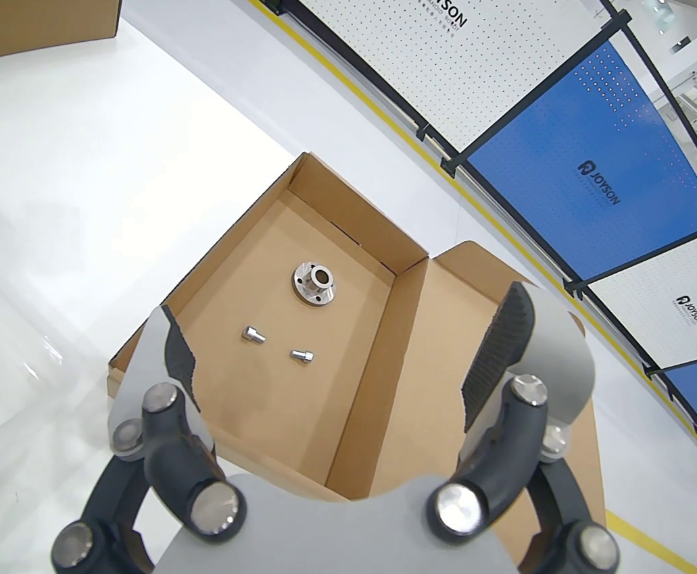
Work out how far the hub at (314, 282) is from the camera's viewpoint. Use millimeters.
Approx. 353 millimetres

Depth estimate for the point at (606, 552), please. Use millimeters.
Approx. 61 millimetres

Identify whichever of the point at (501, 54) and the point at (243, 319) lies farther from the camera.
The point at (501, 54)

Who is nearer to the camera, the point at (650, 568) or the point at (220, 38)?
The point at (220, 38)

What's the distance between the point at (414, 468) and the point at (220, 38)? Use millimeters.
Approx. 1587 millimetres

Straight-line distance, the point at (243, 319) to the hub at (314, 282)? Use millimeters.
Approx. 81 millimetres

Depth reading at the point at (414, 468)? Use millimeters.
Approx. 278 millimetres

